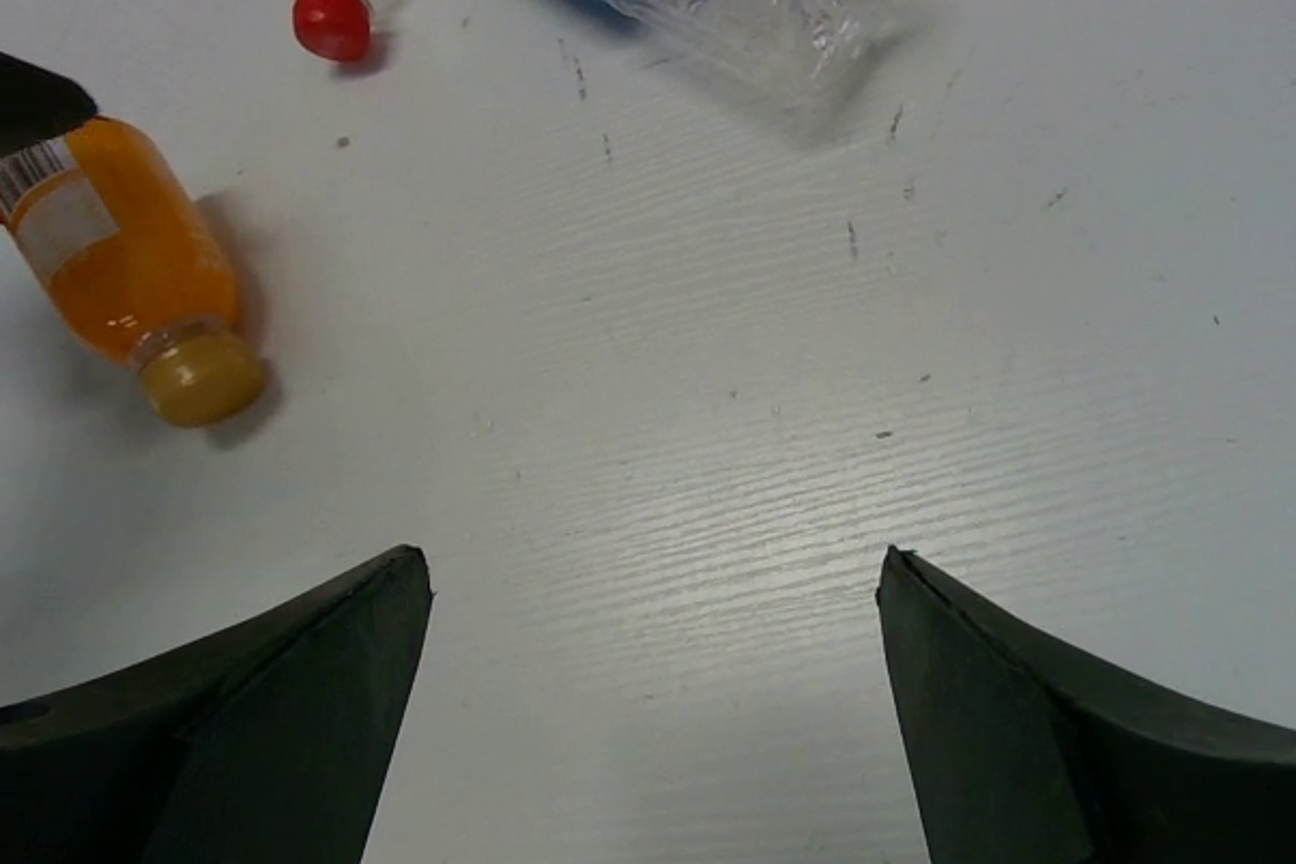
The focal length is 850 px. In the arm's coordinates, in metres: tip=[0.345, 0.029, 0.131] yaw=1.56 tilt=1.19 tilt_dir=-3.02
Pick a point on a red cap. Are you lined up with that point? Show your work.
Red cap: pixel (332, 18)
Going straight down, the gripper lands at: (787, 634)
Error right in the picture ≈ -0.178 m
Error up in the picture ≈ 0.252 m
Picture right, in the arm's axes = (cos(yaw), sin(yaw)) = (cos(1.56), sin(1.56)) = (0.011, 1.000)
Picture up, in the arm's axes = (-sin(yaw), cos(yaw)) = (-1.000, 0.011)
Move = error right × picture right + error up × picture up = -0.178 × (0.011, 1.000) + 0.252 × (-1.000, 0.011) = (-0.254, -0.175) m
Target = tip + move = (0.345, 0.029) + (-0.254, -0.175) = (0.091, -0.146) m
Length of the move = √((-0.254)² + (-0.175)²) = 0.308 m
Lined up (within 0.02 m)? 0.308 ≥ 0.02, so no
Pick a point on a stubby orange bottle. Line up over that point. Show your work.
Stubby orange bottle: pixel (102, 222)
Going straight down, the gripper lands at: (787, 634)
Error right in the picture ≈ -0.237 m
Error up in the picture ≈ 0.146 m
Picture right, in the arm's axes = (cos(yaw), sin(yaw)) = (cos(1.56), sin(1.56)) = (0.011, 1.000)
Picture up, in the arm's axes = (-sin(yaw), cos(yaw)) = (-1.000, 0.011)
Move = error right × picture right + error up × picture up = -0.237 × (0.011, 1.000) + 0.146 × (-1.000, 0.011) = (-0.149, -0.235) m
Target = tip + move = (0.345, 0.029) + (-0.149, -0.235) = (0.196, -0.206) m
Length of the move = √((-0.149)² + (-0.235)²) = 0.278 m
Lined up before moving (within 0.02 m)? 0.278 ≥ 0.02, so no
